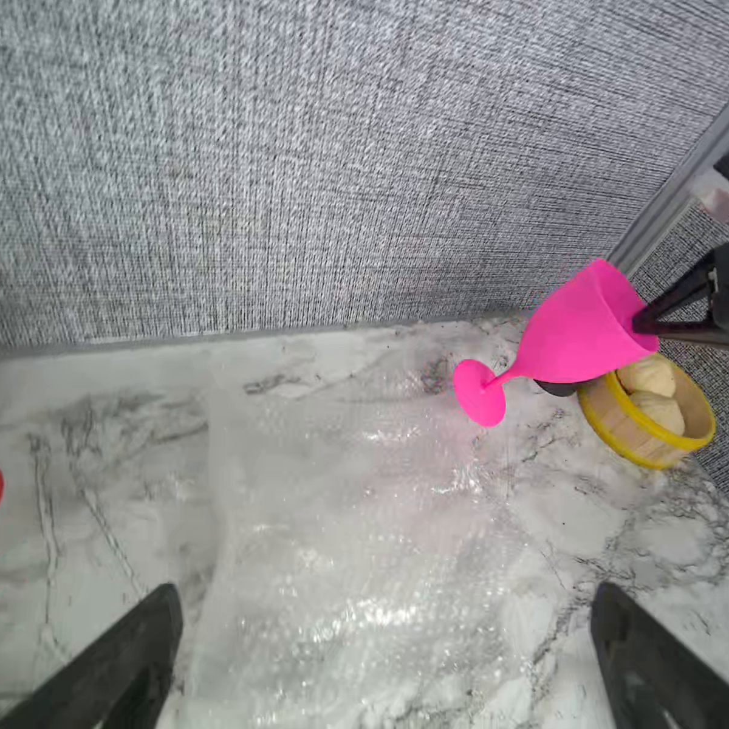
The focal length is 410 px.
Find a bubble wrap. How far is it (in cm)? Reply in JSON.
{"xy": [373, 545], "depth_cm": 37.5}
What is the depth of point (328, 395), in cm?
46.3
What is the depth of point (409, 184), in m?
0.466
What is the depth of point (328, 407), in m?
0.453
